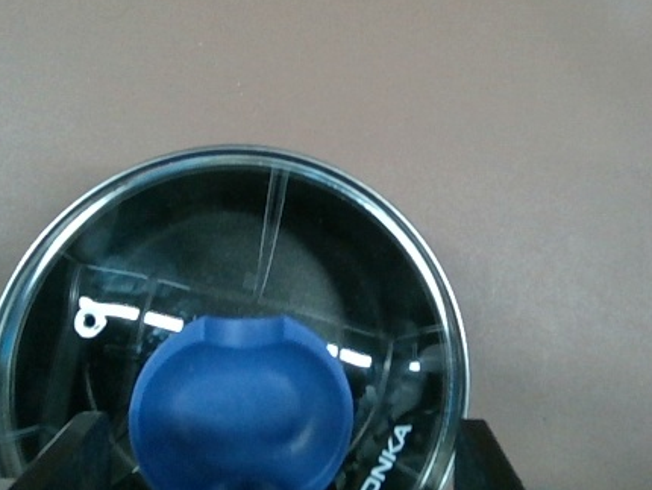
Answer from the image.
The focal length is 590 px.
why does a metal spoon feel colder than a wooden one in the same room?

Metal conducts heat away from your hand faster than wood does.

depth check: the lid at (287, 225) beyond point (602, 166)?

nope

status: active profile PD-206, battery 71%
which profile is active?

PD-206

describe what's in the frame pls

A round clear glass lid with a metal rim and a blue knob sits over something dark on a plain brownish surface, with dark gripper fingers at the bottom edge.

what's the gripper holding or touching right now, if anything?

Looks like a round glass lid

